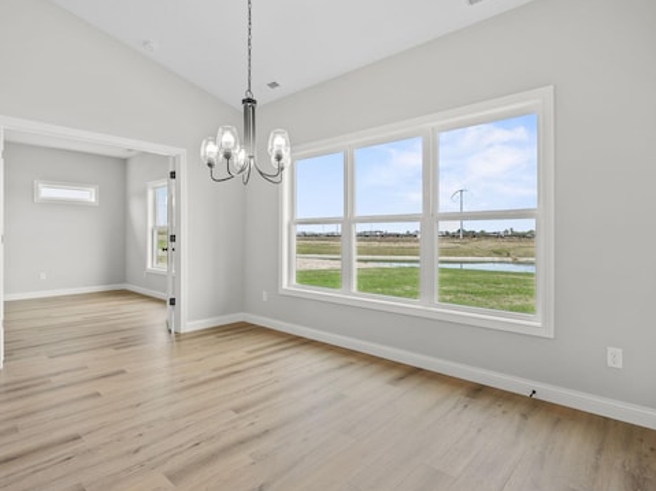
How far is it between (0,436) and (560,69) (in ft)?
14.0

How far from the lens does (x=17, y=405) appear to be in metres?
2.75

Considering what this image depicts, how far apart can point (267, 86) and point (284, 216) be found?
1538mm

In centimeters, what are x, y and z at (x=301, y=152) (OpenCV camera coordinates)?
(-30, -110, 440)

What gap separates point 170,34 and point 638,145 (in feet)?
13.6

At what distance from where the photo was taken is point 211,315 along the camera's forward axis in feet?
16.2

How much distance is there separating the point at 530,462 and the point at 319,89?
3.79 metres

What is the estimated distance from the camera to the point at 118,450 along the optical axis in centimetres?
217

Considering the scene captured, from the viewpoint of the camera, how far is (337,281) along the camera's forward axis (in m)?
4.29

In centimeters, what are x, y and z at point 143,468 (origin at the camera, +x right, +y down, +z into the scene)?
(-94, 113, 200)

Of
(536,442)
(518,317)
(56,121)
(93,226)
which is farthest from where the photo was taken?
(93,226)

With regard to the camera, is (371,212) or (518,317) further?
(371,212)

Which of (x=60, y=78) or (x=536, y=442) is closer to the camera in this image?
(x=536, y=442)

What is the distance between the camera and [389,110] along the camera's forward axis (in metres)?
3.54

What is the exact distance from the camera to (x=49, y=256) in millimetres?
7242

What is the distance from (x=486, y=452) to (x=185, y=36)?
4344 millimetres

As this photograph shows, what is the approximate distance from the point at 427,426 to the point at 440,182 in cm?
198

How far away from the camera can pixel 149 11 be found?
3.54 m

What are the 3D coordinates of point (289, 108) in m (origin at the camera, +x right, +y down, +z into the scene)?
(-0.46, -1.66, 4.52)

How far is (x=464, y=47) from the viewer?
3.00 metres

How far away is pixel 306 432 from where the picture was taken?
2.34 m

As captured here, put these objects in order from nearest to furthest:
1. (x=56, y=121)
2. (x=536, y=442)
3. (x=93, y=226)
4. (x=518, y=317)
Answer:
(x=536, y=442) < (x=518, y=317) < (x=56, y=121) < (x=93, y=226)

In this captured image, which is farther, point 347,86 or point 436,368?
point 347,86
